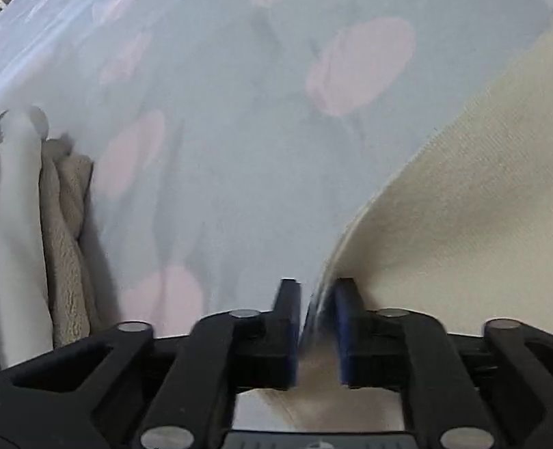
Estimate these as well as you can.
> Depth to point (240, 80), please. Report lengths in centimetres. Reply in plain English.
Point (240, 80) appears at a camera distance of 32.6 centimetres.
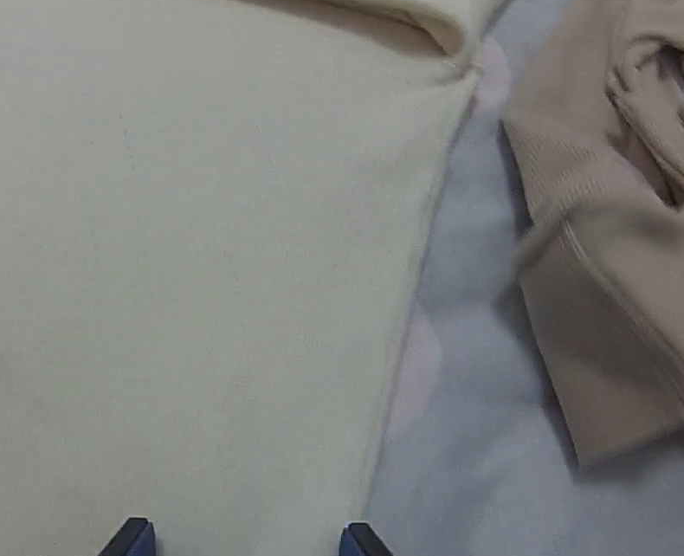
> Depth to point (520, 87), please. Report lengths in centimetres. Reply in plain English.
Point (520, 87) appears at a camera distance of 26.7 centimetres.
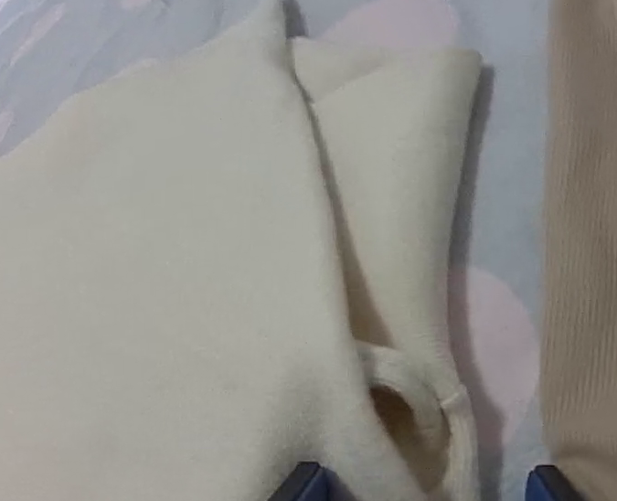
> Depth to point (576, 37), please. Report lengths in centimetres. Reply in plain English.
Point (576, 37) appears at a camera distance of 20.7 centimetres.
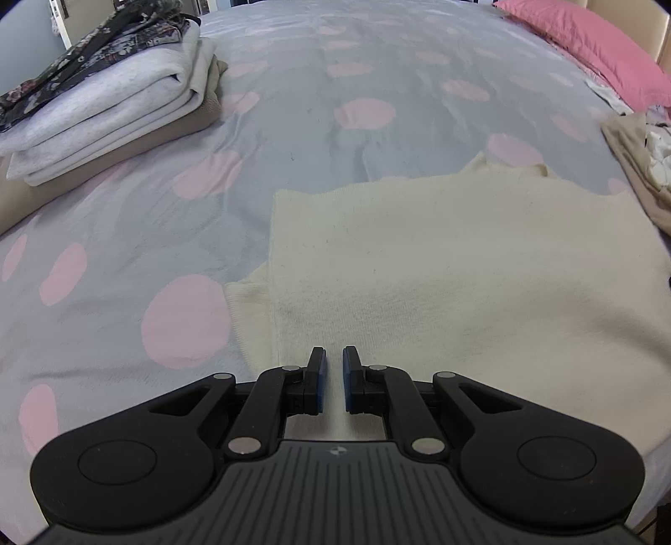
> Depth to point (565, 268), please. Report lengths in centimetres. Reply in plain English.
Point (565, 268) appears at a camera distance of 17.1 centimetres.
